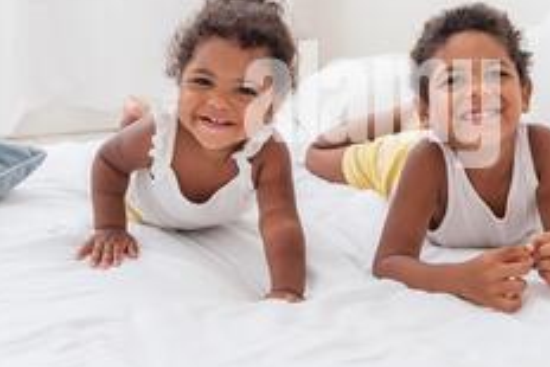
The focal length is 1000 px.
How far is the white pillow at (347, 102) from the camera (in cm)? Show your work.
Opposite edges: (277, 125), (408, 62)
True size ~ 28.9 cm
Size in the image = sqrt((408 - 277)**2 + (125 - 62)**2) = 145 px
Distance from the camera = focal length * true size / size in the image = 1000 * 28.9 / 145 = 199.3 cm
